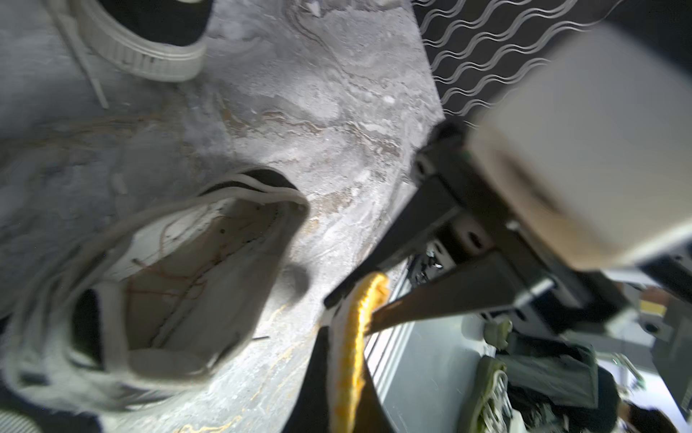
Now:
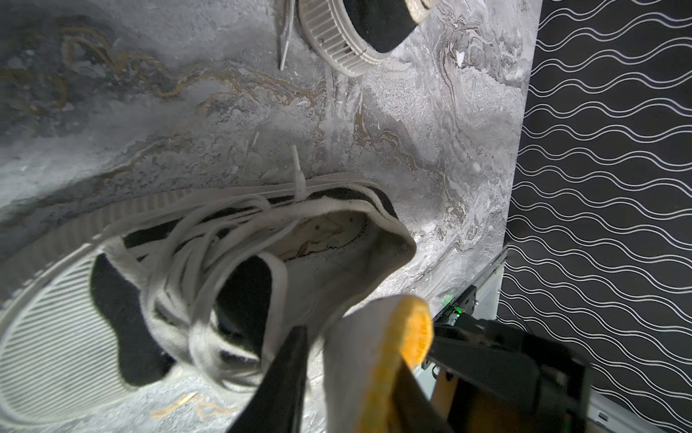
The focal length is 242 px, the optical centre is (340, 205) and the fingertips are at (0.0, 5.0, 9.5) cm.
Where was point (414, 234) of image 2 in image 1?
[350, 189]
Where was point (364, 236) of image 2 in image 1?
[280, 216]
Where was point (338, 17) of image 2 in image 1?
[117, 34]
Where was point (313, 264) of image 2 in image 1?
[235, 264]
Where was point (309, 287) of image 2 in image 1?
[235, 285]
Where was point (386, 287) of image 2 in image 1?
[344, 248]
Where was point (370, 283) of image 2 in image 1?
[280, 256]
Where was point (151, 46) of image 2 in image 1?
out of view
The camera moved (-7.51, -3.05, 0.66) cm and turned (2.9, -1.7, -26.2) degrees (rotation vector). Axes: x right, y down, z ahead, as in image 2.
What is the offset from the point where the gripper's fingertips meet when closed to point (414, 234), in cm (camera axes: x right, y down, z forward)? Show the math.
In image 1: (350, 189)
Lens distortion: small
Corrected for the turn = (350, 189) rotated by (-2.9, 1.7, 26.2) degrees = (360, 209)
Disparity in x = 360 - 414 = -54 px
Pixels from centre = 360 - 340 = 20 px
Depth = (focal length * move right - pixels from centre * move ahead) / disparity = (242 * (-7.51) - 20 * 0.66) / (-54) = (-1817.42 - 13.2) / (-54) = -1830.62 / (-54) = 33.9 cm
Right of the camera: about 10.4 cm
Down from the camera: about 3.8 cm
From the fingertips = (right, down, depth) - fingertips = (10.4, 3.8, 33.9) - (0.0, 5.0, 9.5) = (10.4, -1.2, 24.4) cm
If I closed now, would that point be between the fingertips? no
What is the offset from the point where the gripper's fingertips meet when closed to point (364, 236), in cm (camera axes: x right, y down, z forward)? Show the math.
In image 1: (280, 216)
Lens distortion: small
Corrected for the turn = (280, 216) rotated by (-2.9, 1.7, 26.2) degrees = (286, 202)
Disparity in x = 286 - 364 = -78 px
Pixels from centre = 286 - 340 = -54 px
Depth = (focal length * move right - pixels from centre * move ahead) / disparity = (242 * (-7.51) - (-54) * 0.66) / (-78) = (-1817.42 - (-35.64)) / (-78) = -1781.78 / (-78) = 22.8 cm
Right of the camera = (x - centre x) * depth / focal length = (364 - 340) * 22.8 / 242 = 2.3 cm
Down from the camera = (y - centre y) * depth / focal length = (236 - 205) * 22.8 / 242 = 2.9 cm
From the fingertips = (right, down, depth) - fingertips = (2.3, 2.9, 22.8) - (0.0, 5.0, 9.5) = (2.3, -2.1, 13.3) cm
If I closed now, would that point be between the fingertips? no
